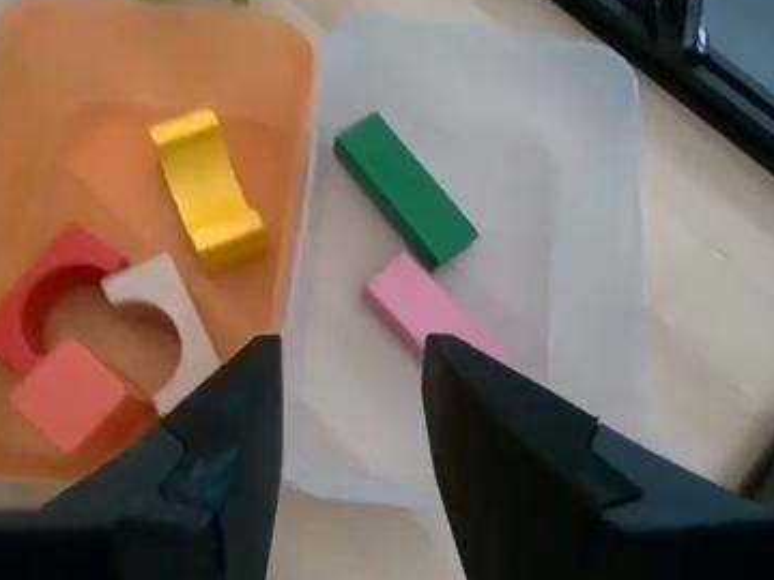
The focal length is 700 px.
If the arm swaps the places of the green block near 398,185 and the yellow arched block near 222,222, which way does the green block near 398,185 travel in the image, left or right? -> Left
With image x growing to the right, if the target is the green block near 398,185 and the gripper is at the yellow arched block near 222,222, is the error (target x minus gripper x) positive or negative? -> Positive
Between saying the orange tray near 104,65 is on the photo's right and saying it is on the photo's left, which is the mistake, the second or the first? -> The first
